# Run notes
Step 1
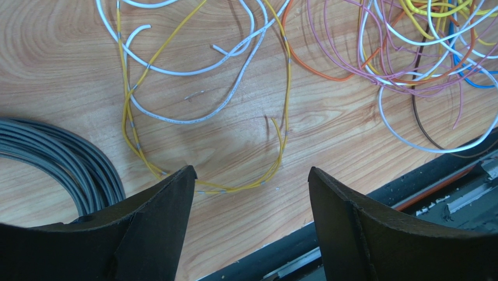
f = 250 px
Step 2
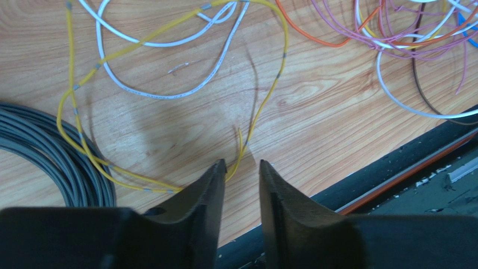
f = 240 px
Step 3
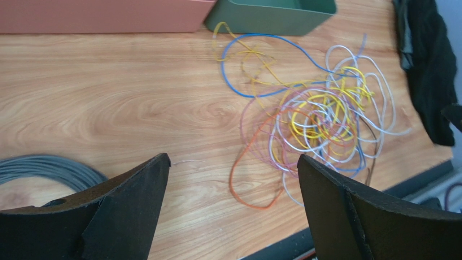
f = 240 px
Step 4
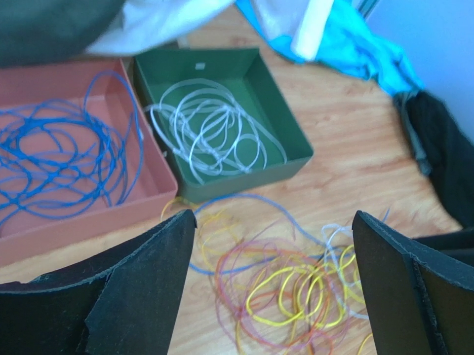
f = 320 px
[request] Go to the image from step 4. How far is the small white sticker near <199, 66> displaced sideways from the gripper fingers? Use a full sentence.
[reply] Measured sideways from the fingers, the position of the small white sticker near <199, 66> is 4.4 inches left.
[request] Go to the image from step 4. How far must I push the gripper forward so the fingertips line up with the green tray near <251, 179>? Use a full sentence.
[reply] The axial distance from the jaws to the green tray near <251, 179> is 7.0 inches.
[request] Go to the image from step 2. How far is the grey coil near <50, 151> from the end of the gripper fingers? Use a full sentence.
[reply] The grey coil near <50, 151> is located 3.9 inches from the end effector's fingertips.
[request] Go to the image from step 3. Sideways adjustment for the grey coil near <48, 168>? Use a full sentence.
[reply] Relative to the jaws, the side-to-side position of the grey coil near <48, 168> is 5.8 inches left.
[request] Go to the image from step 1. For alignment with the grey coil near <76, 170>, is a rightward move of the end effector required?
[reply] No
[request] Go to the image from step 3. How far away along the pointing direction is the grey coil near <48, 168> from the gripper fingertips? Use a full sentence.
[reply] The grey coil near <48, 168> lies ahead of the gripper tips, along the gripper axis, by 0.6 inches.
